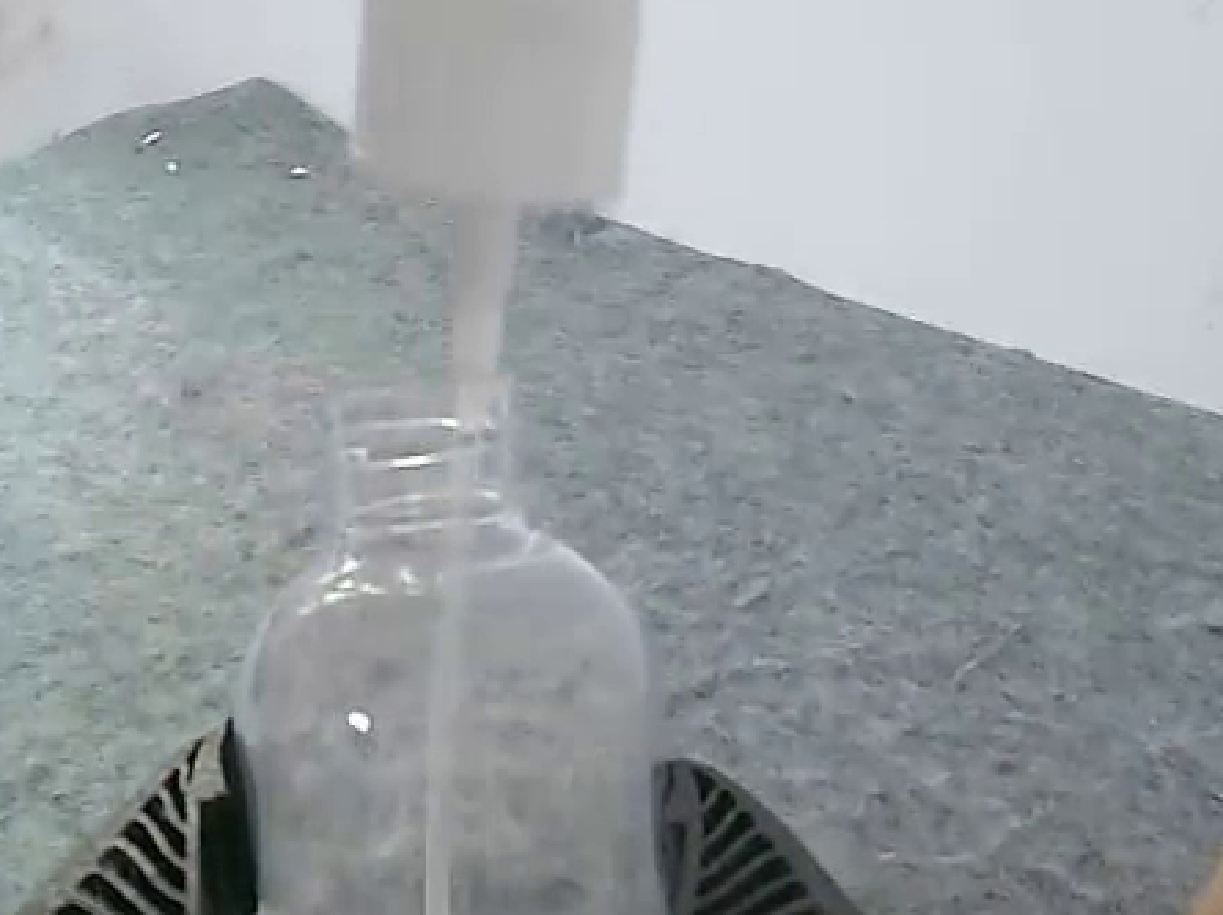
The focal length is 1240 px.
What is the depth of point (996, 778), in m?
0.29
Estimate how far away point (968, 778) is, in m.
0.29
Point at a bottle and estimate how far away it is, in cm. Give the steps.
Location: (471, 693)
Opposite edges: (257, 806), (651, 778)
Size in the image = √((651 - 257)² + (806 - 778)²) = 395 px
Actual size ≈ 4.0 cm
Depth = focal length · actual size / size in the image = 1240 · 4.0 / 395 = 12.6 cm
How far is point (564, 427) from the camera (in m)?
0.40
